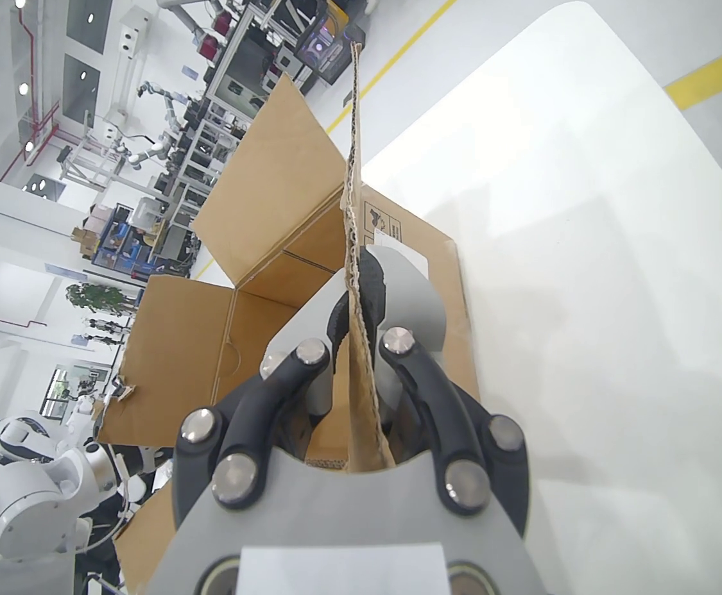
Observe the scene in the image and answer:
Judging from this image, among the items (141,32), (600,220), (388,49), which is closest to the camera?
(600,220)

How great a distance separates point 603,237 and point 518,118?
18.0 cm

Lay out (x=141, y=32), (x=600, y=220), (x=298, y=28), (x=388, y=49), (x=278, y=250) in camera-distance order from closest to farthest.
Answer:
(x=600, y=220) < (x=278, y=250) < (x=388, y=49) < (x=298, y=28) < (x=141, y=32)

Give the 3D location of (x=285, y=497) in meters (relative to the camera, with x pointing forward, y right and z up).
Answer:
(0.059, -0.014, -0.037)

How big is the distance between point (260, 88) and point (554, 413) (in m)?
3.948

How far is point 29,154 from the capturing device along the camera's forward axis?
175.47 inches

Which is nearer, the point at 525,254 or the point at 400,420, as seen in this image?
the point at 400,420

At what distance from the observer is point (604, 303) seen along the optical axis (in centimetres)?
23.0

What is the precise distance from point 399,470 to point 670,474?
0.223 metres

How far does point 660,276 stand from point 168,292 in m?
0.467

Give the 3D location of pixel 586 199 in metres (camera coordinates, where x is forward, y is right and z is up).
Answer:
(0.257, 0.196, 0.085)

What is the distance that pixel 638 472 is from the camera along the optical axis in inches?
7.47

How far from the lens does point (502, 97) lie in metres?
0.355

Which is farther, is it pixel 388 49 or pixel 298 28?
pixel 298 28

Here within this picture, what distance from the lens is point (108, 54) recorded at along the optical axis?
393.1 cm

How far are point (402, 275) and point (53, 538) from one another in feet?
1.668

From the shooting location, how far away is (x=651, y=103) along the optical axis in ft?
0.754

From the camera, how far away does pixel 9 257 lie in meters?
3.820

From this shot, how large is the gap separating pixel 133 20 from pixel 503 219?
5785mm

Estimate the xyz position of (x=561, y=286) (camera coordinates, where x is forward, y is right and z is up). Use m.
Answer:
(0.258, 0.167, 0.008)

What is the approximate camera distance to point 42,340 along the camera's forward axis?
4467mm

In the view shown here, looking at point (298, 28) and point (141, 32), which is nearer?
point (298, 28)

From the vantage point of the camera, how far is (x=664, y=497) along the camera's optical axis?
6.94 inches
